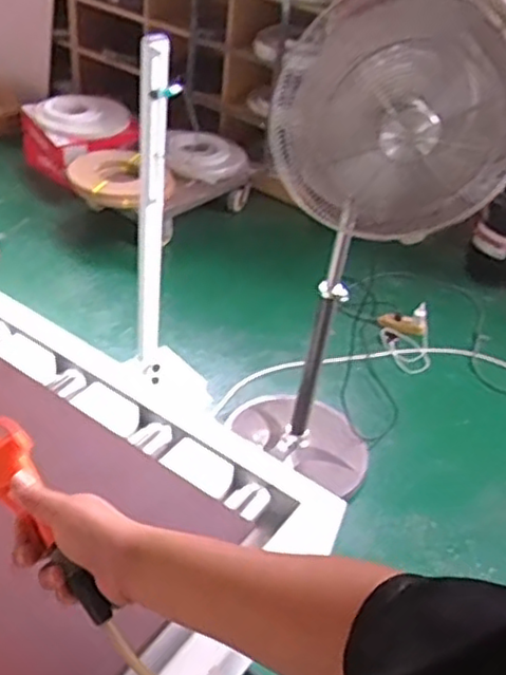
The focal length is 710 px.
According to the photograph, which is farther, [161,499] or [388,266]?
[388,266]

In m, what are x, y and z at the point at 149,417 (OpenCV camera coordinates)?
(-0.146, 0.113, 0.983)

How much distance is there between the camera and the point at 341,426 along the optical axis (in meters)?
2.12

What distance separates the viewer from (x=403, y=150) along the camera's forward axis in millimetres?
1352

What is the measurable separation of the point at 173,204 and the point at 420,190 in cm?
158.8

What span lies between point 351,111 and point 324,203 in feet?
0.76

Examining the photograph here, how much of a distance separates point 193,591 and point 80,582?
10.7 centimetres

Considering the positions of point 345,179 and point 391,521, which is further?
point 391,521

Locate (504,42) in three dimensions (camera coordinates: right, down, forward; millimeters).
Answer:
(439, -514, 1301)

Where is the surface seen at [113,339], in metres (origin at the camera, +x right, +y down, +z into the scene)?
(-0.480, 0.010, 2.416)

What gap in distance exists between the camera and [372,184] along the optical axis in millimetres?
1442

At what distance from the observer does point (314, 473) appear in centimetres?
191.0

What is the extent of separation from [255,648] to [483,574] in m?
1.51

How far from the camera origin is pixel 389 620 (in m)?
0.43

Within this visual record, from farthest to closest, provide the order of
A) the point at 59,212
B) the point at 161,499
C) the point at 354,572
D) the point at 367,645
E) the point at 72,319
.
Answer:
the point at 59,212
the point at 72,319
the point at 161,499
the point at 354,572
the point at 367,645

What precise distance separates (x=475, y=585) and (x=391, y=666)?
0.08m

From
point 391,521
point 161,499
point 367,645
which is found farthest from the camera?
point 391,521

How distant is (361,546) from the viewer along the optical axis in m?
1.78

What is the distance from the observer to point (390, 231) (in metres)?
1.48

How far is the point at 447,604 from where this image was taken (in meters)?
0.43

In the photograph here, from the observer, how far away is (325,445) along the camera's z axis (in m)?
2.07

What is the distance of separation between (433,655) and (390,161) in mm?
1132

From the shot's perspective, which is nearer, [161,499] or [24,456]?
[24,456]
